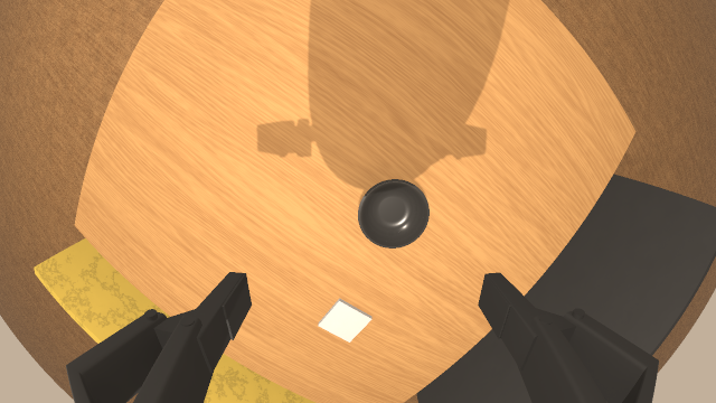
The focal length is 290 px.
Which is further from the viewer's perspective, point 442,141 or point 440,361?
point 440,361

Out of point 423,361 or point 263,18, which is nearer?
point 263,18

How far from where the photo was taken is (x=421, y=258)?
42.9 cm

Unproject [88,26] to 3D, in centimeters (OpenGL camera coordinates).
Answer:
(-147.5, 96.0, -88.8)

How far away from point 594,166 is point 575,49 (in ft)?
0.673

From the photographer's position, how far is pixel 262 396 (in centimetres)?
52.5

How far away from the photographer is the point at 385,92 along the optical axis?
0.367 meters

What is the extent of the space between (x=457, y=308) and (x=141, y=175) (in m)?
0.579

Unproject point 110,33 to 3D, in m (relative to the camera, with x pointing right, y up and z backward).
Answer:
(-1.263, 0.858, -0.917)

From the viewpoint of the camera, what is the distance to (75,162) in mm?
1081

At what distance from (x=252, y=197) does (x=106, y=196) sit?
1.023 feet

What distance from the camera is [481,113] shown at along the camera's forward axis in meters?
0.375

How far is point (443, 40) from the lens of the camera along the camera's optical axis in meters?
0.348

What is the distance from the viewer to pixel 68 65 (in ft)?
3.063

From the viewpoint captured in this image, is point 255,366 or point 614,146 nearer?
point 614,146

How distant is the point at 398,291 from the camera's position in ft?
1.455

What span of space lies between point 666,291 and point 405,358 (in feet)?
1.783

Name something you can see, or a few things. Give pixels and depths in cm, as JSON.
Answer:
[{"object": "tile", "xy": [345, 320], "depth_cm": 44.8}, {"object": "bowl", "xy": [393, 213], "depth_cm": 40.6}]
